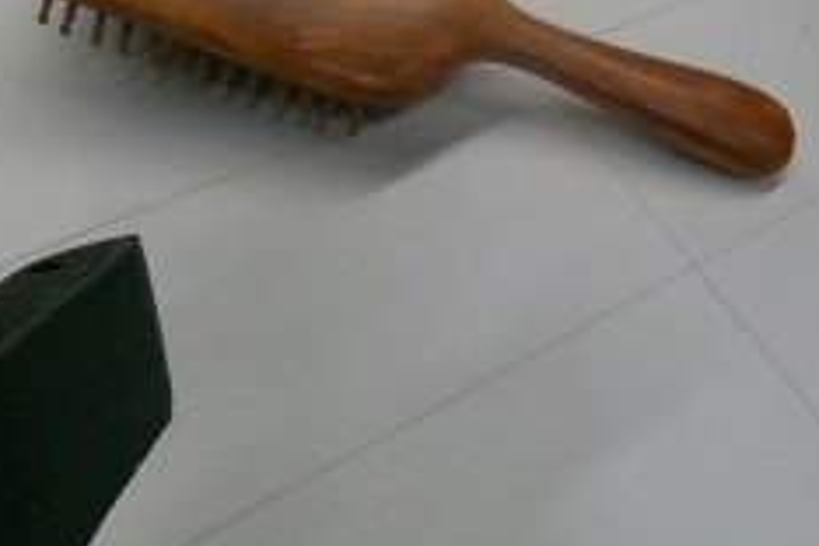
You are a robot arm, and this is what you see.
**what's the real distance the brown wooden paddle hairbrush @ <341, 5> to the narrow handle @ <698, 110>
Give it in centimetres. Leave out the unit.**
10.9

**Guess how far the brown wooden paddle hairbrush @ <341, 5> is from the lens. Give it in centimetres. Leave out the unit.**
20.5

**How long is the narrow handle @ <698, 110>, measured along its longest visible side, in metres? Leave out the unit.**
0.101

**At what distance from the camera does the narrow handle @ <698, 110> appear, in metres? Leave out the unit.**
0.231

